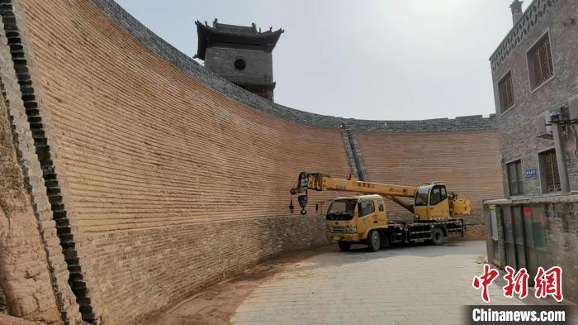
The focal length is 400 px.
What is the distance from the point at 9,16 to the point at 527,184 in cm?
1144

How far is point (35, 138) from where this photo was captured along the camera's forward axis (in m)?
5.15

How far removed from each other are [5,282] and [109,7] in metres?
6.17

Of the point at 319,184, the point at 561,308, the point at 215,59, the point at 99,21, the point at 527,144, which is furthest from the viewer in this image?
the point at 215,59

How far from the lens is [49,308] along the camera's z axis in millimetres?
4359

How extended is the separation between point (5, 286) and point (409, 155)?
20203mm

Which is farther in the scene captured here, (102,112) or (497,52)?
(497,52)

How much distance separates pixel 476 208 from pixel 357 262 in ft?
38.4

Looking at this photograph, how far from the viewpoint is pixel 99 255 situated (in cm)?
576

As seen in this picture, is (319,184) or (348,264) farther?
(319,184)

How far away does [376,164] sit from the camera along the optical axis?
2120 centimetres

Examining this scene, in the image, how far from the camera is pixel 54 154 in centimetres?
532

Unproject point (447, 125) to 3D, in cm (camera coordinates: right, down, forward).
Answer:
(914, -214, 2292)

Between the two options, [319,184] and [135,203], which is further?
[319,184]

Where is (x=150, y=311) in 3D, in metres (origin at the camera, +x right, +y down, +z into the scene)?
(-2.39, 2.57, 6.88)

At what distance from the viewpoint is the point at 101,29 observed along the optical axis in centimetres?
772

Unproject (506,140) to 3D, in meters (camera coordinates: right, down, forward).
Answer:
(6.32, -0.62, 11.59)

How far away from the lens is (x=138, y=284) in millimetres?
6645

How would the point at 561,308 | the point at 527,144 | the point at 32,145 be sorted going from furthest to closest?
the point at 527,144 > the point at 561,308 > the point at 32,145

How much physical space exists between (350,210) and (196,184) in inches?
258

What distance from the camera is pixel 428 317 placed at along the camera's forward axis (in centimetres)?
627

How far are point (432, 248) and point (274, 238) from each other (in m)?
6.31

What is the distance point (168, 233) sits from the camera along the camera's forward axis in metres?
8.00
